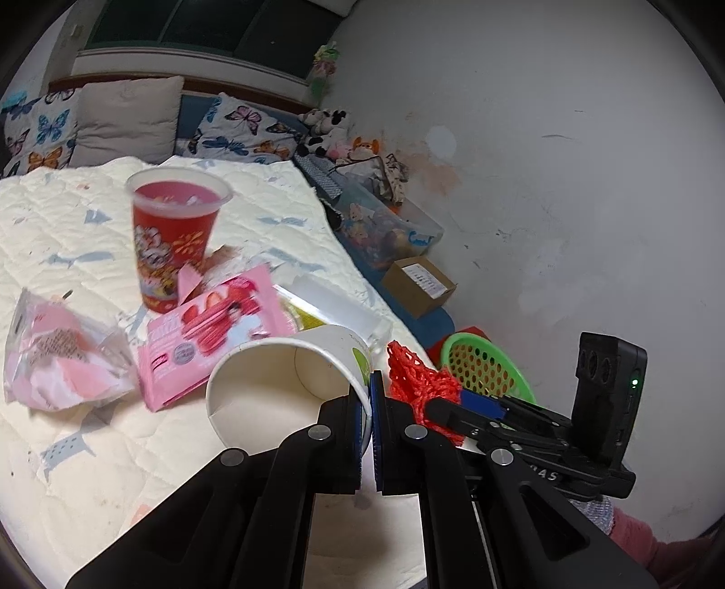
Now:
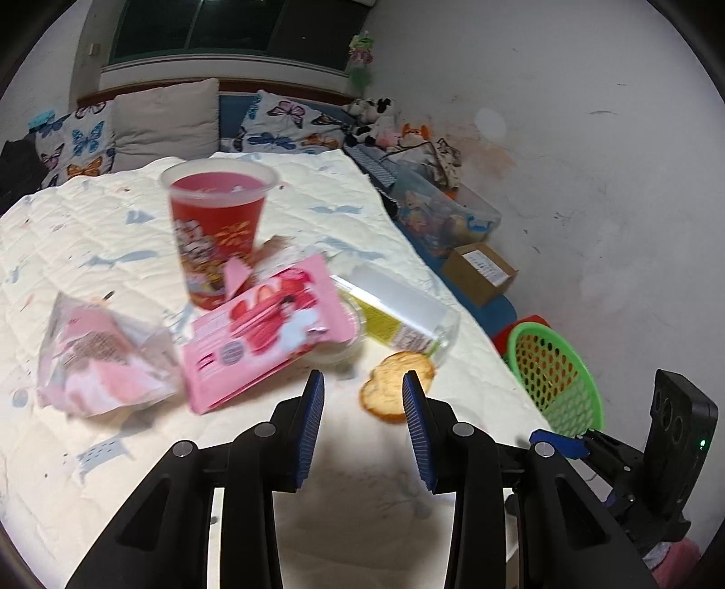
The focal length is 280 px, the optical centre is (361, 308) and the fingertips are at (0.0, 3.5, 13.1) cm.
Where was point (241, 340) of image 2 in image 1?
[192, 342]
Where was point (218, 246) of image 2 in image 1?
[173, 254]
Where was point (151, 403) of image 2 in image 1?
[108, 401]
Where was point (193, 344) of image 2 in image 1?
[147, 345]
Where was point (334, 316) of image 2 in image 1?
[275, 322]
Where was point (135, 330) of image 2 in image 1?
[93, 330]
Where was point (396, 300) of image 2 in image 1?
[333, 309]
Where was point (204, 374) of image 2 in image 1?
[158, 373]
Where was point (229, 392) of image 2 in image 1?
[181, 390]
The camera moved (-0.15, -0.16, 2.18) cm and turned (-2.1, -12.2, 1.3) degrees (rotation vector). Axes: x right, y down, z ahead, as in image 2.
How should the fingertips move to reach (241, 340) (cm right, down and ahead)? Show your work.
Same point in image 1: (192, 342)
Lens distortion: too large to triangulate
Depth ~ 16.6 cm
Right of the camera ~ -7.6 cm
Down from the camera ~ 2.0 cm
From the fingertips = (right, down, depth) - fingertips = (-7.6, 2.0, 16.6) - (0.0, 3.5, 13.1) = (-7.6, -1.5, 3.5) cm
Would closing now pinch that exact spot? no
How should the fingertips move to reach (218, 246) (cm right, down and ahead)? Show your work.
Same point in image 1: (173, 254)
Lens distortion: too large to triangulate
Depth ~ 17.3 cm
Right of the camera ~ -10.0 cm
Down from the camera ~ -4.3 cm
From the fingertips = (right, down, depth) - fingertips = (-10.0, -4.3, 17.3) - (0.0, 3.5, 13.1) = (-10.0, -7.8, 4.2) cm
Would closing now pinch that exact spot? no
